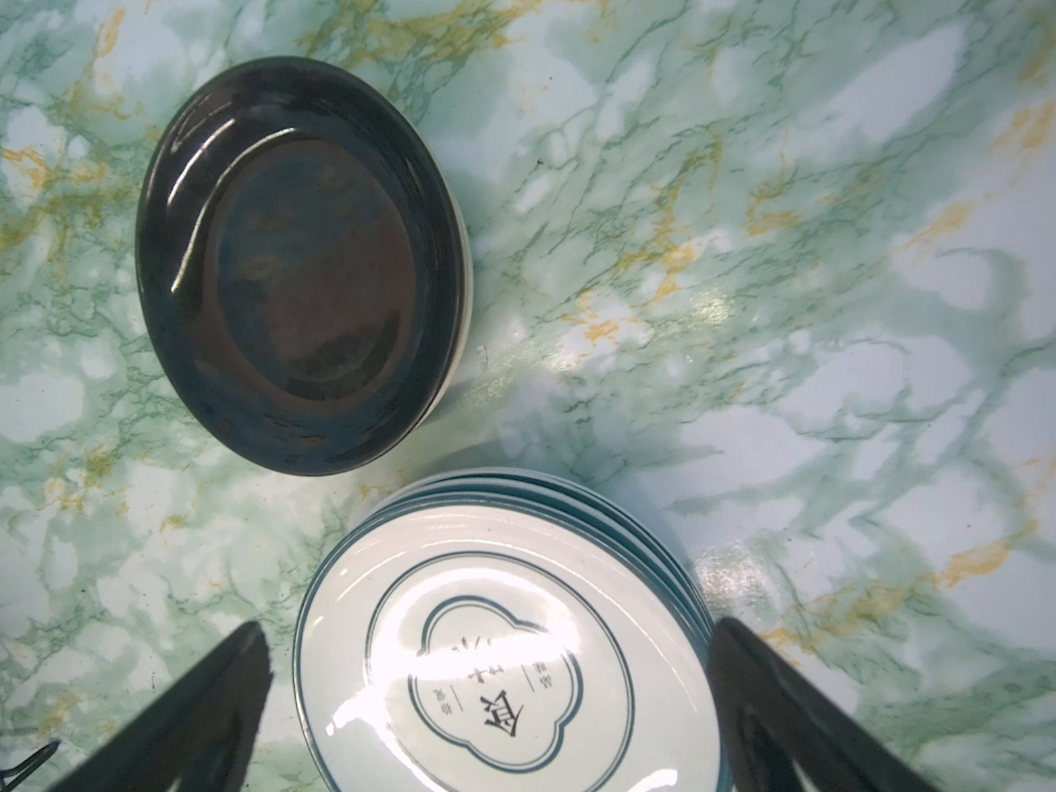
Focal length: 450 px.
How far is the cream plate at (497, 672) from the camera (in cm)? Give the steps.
Physical size: about 16.4 cm
Edge pixels: (296, 654), (695, 654)
Size in pixels = 695 - 296 = 399 px
Depth = focal length * physical size / size in pixels = 450 * 16.4 / 399 = 18.5 cm
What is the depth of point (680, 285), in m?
0.179
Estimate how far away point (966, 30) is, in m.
0.147
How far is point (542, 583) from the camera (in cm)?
17.9
